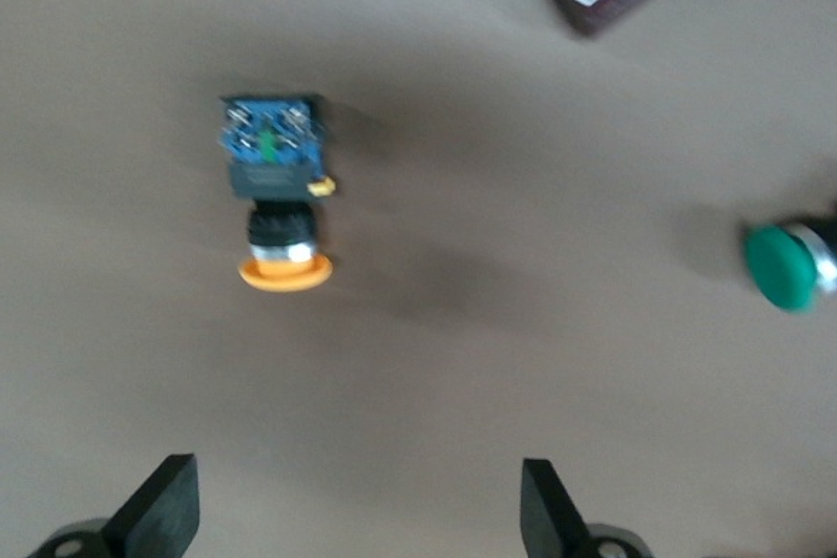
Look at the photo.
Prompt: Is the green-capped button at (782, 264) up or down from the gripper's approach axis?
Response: Up.

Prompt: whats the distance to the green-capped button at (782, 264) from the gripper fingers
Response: Approx. 7.4 in.

